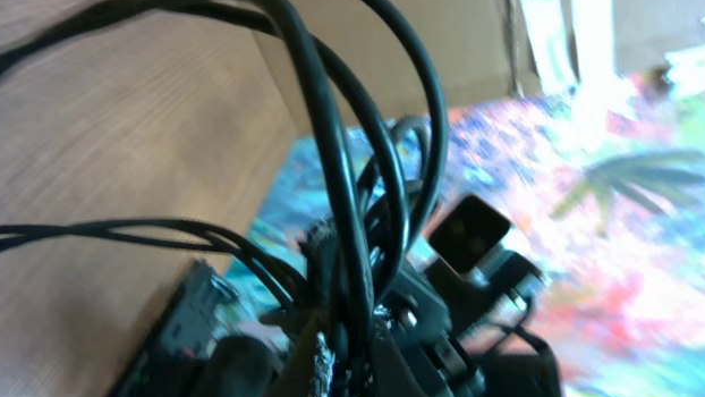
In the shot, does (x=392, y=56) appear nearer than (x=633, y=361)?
Yes

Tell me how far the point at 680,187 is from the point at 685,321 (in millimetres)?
510

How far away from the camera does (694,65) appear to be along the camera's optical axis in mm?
586

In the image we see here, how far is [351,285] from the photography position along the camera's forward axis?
3.14 inches

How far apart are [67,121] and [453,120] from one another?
628 millimetres

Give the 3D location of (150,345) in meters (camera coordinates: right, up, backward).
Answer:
(-0.215, -0.156, -0.390)

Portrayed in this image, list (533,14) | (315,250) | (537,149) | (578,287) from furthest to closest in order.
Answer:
(578,287) > (537,149) > (533,14) > (315,250)

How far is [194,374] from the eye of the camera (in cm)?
33.6

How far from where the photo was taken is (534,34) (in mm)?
598

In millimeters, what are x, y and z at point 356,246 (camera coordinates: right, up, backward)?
(1, -10, -78)

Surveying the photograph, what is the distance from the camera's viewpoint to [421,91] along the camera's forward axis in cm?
70.0

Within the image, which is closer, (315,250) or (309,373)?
(309,373)

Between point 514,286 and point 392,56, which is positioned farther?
point 392,56

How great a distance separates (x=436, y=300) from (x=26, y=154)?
1.201 ft

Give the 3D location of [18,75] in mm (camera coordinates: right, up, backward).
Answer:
(-294, 108, -324)

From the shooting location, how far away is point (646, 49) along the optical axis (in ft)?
1.911

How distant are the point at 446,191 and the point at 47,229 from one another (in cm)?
73.6

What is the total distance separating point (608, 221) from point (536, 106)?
0.364 metres

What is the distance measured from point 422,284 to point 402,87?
0.587 metres

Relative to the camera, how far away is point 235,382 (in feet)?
1.000

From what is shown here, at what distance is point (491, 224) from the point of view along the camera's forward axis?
0.681 ft

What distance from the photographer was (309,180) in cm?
92.6

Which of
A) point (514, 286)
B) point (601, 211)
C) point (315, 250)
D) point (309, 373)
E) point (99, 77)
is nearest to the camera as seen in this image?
point (309, 373)
